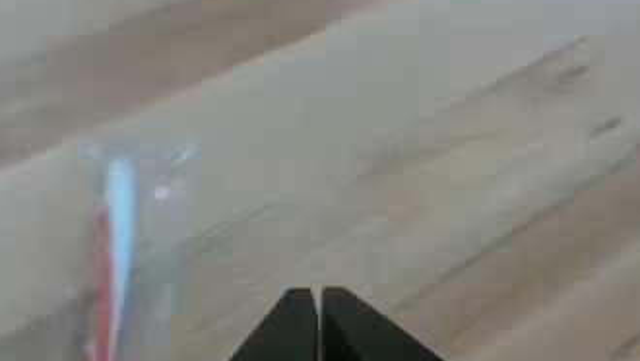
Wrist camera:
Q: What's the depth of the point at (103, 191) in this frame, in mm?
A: 189 millimetres
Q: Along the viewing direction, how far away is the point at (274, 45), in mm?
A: 215 millimetres
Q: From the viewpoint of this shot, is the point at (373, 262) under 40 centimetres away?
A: yes
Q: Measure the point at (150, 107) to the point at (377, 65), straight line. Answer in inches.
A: 3.3 inches
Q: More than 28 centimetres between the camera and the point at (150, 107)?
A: no
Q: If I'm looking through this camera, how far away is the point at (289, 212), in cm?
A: 21.3 centimetres
